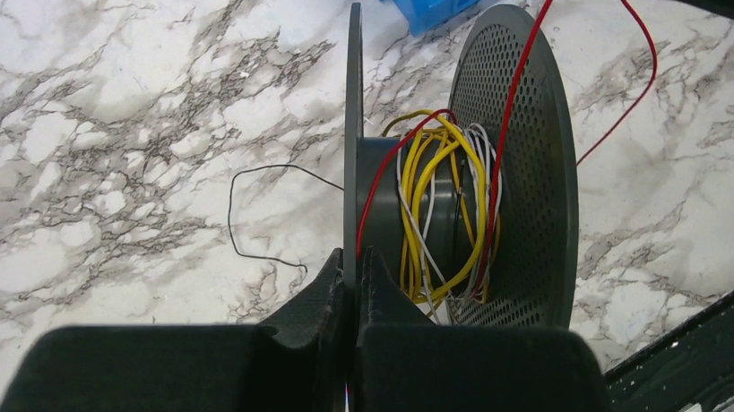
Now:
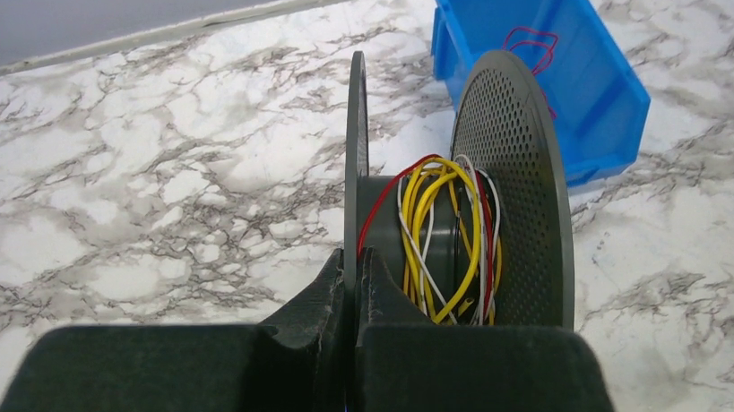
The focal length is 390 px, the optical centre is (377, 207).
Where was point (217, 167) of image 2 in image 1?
[78, 99]
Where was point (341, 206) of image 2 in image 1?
[245, 96]
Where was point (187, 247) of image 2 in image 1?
[84, 205]
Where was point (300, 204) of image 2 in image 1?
[197, 110]
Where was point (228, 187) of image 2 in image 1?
[103, 119]
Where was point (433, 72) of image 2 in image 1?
out of view
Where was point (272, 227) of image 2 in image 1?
[173, 147]
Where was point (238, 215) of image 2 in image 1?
[129, 147]
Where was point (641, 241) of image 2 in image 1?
[596, 24]
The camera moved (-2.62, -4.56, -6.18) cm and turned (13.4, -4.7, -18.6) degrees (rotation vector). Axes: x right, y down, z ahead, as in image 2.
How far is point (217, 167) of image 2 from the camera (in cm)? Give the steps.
Same point in image 1: (78, 99)
Lens distortion: small
Without the rotation = (78, 99) rotated by (-13.4, 4.7, 18.6) degrees = (171, 120)
Disparity in y = 120 - 167 = -47 px
Pixels from centre = 120 - 207 = -87 px
Depth = (focal length × move down - pixels from centre × move ahead) / disparity = (390 × (-4.56) - (-87) × (-6.18)) / (-47) = (-1778.4 - 537.66) / (-47) = -2316.06 / (-47) = 49.3 cm
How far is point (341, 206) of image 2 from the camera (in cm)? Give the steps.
Same point in image 1: (245, 96)
Lens distortion: small
Without the rotation = (245, 96) rotated by (-13.4, 4.7, 18.6) degrees = (310, 161)
Disparity in y = 161 - 206 = -45 px
Pixels from centre = 161 - 207 = -46 px
Depth = (focal length × move down - pixels from centre × move ahead) / disparity = (390 × (-4.56) - (-46) × (-6.18)) / (-45) = (-1778.4 - 284.28) / (-45) = -2062.68 / (-45) = 45.8 cm
